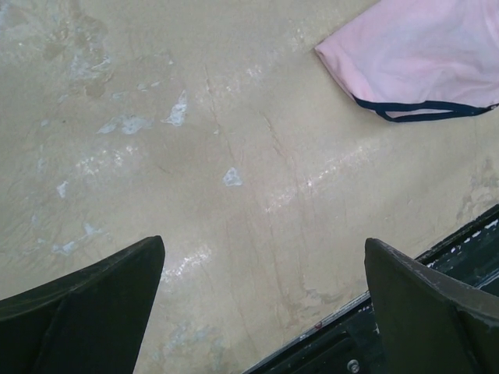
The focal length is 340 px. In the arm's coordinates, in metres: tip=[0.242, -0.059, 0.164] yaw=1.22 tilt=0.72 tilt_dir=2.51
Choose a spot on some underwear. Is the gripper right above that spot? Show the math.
Underwear: pixel (429, 58)
Where the gripper would land: (227, 189)
Offset right in the picture ≈ 0.195 m
Offset up in the picture ≈ 0.125 m
Picture right, in the arm's axes = (cos(yaw), sin(yaw)) = (cos(1.22), sin(1.22)) = (0.344, 0.939)
Picture up, in the arm's axes = (-sin(yaw), cos(yaw)) = (-0.939, 0.344)
Move = offset right × picture right + offset up × picture up = 0.195 × (0.344, 0.939) + 0.125 × (-0.939, 0.344) = (-0.050, 0.226) m
Goal = tip + move = (0.242, -0.059) + (-0.050, 0.226) = (0.192, 0.167) m
Distance to move = √((-0.050)² + 0.226²) = 0.231 m
Lined up (within 0.02 m)? 0.231 ≥ 0.02, so no
